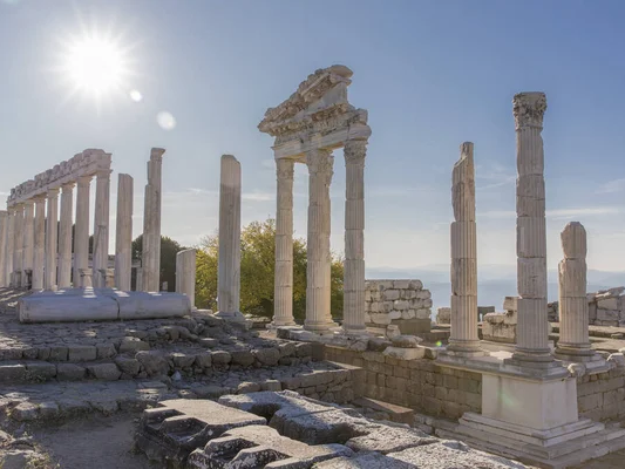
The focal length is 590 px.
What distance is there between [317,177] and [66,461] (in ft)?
42.4

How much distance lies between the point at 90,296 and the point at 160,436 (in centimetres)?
932

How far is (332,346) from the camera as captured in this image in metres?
15.9

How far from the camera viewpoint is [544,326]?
12.0m

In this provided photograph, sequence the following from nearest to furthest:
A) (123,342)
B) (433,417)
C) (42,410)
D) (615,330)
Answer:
(42,410) < (123,342) < (433,417) < (615,330)

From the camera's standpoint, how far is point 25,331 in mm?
11743

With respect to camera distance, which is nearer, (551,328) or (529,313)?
(529,313)

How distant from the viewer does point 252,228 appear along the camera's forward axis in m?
32.5

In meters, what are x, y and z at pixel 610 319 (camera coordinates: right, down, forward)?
(12.12, 3.46, 24.23)

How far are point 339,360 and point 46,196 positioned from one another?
21.2 metres

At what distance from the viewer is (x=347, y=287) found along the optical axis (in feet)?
54.0

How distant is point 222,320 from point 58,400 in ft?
25.2

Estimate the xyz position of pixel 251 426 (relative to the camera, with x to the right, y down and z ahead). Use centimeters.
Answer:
(-57, 181, 555)

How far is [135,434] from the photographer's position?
20.5ft

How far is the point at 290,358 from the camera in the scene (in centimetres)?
1220

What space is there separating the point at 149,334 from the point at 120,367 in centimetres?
245

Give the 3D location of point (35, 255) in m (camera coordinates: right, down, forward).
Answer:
(-14.25, 1.06, 30.20)

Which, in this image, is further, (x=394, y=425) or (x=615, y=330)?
(x=615, y=330)

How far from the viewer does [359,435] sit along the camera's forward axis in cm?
551

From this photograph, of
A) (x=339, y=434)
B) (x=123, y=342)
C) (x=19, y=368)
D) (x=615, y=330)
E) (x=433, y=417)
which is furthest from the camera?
(x=615, y=330)

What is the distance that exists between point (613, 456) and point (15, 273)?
102 ft

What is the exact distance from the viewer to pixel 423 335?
20200mm

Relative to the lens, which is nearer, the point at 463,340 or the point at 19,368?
the point at 19,368
